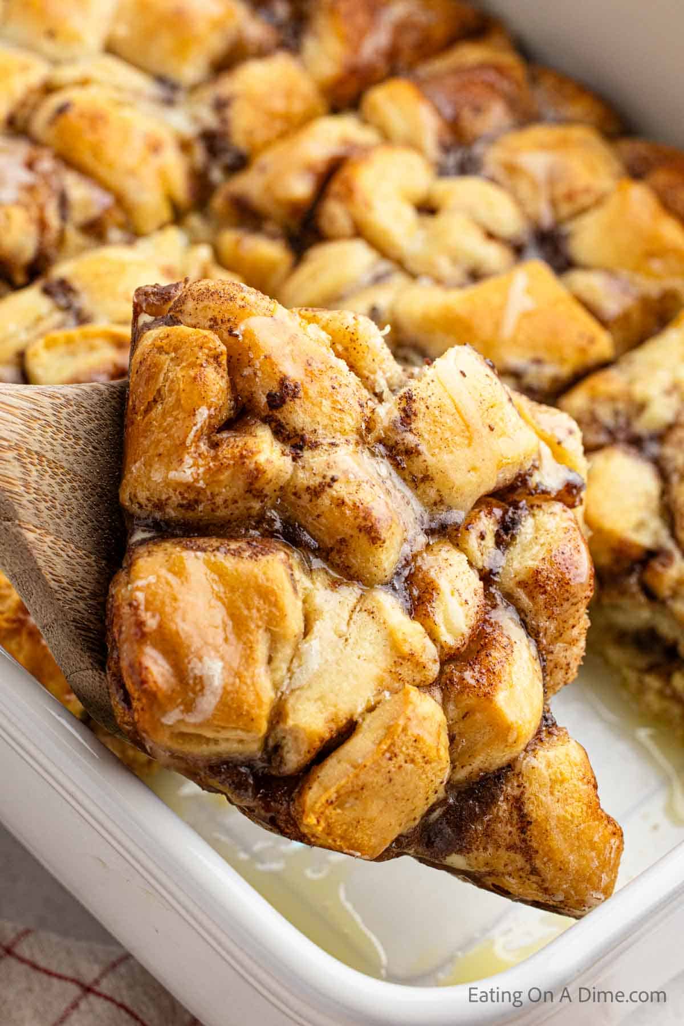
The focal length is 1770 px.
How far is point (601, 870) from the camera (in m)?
0.31
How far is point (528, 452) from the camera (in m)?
0.32
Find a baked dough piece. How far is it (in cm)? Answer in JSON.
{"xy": [355, 589], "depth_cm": 29.8}
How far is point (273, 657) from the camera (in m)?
0.29
